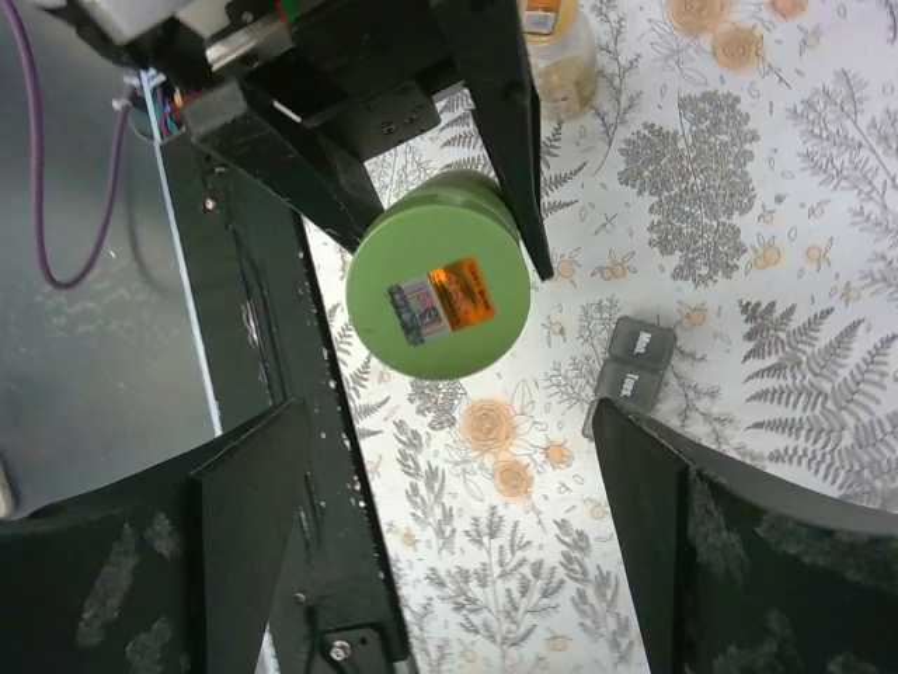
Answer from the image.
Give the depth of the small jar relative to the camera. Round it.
0.31 m
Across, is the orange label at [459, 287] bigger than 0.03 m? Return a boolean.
false
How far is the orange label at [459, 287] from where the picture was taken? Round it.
0.15 m
